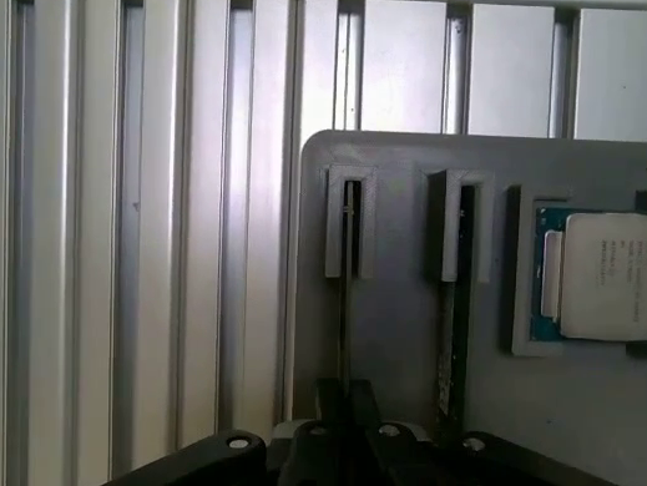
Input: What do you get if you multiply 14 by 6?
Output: Multiplying 14 by 6 gives 84.
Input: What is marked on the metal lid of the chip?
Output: Small lines of printed text
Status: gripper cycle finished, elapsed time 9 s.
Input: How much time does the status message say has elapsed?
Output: The status message says 9 seconds have elapsed.
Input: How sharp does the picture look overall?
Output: Slightly soft and grainy
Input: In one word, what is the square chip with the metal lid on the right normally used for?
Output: Computing
Input: Depth to the ram near x=347, y=300, please. I need it in millimetres.
Output: Roughly 167mm
Input: I'd like the distance from the camera to the processor near x=615, y=277. I need it in millimetres.
Output: Roughly 164mm
Input: For this image, is the grey holder near x=407, y=352 less than 93mm away from the camera? Return a boolean.
Output: False
Input: What is the depth value of pixel x=330, y=20 in millimetres?
Output: Roughly 180mm
